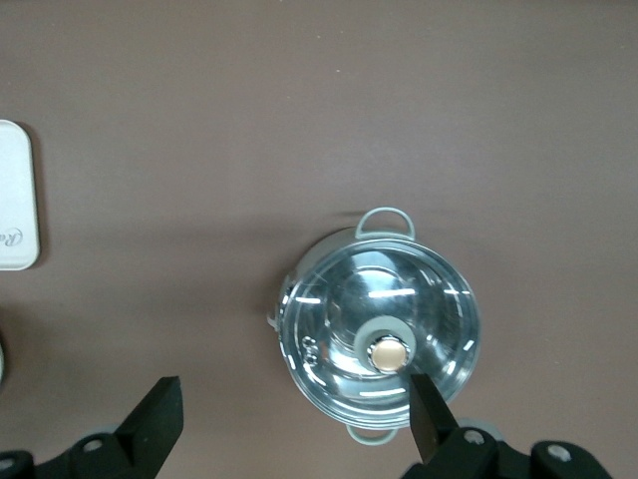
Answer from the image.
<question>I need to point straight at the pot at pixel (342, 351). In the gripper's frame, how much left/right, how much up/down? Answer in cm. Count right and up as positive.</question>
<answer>(4.5, -14.6)</answer>
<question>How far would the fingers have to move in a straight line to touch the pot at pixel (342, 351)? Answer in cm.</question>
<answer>41.0</answer>
